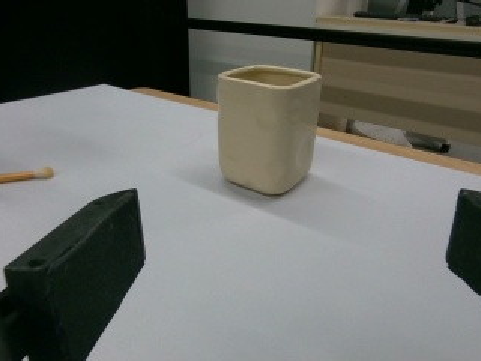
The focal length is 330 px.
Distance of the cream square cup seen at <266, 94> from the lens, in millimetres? Its depth is about 267 millimetres.
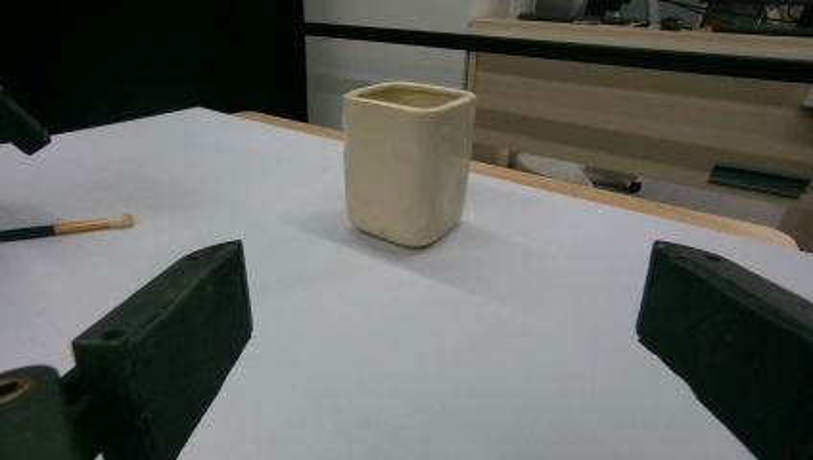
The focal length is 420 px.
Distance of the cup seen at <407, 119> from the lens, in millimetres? Its depth is about 266 millimetres.
